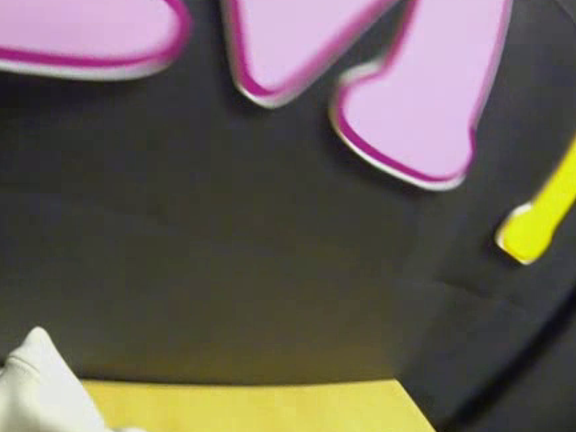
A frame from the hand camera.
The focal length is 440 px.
- straight-line distance the sleeve @ (36,408) to the spot at (186,156): 15 centimeters
- sensor-to-sleeve @ (36,408) distance: 11 centimeters
- the spot at (186,156) observed depth: 21 centimeters
- measured distance the spot at (380,379) to the spot at (360,84): 47 centimeters
- the spot at (31,51) ↔ the spot at (331,116) distance: 15 centimeters
